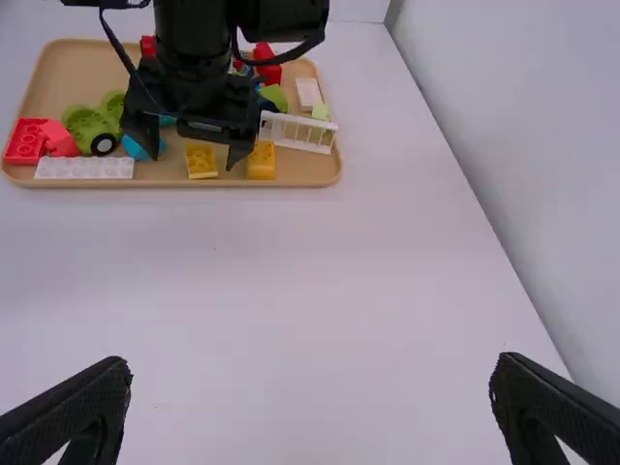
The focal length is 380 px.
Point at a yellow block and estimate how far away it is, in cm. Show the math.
Location: (262, 160)
Edge pixels: (247, 160), (274, 160)
Span in pixels = 274 - 247 = 27 px
Actual span ≈ 3.2 cm
Distance = focal length · actual span / span in pixels = 380 · 3.2 / 27 = 45.0 cm
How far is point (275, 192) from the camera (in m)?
0.455
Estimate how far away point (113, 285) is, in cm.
35.8
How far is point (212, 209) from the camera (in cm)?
42.5
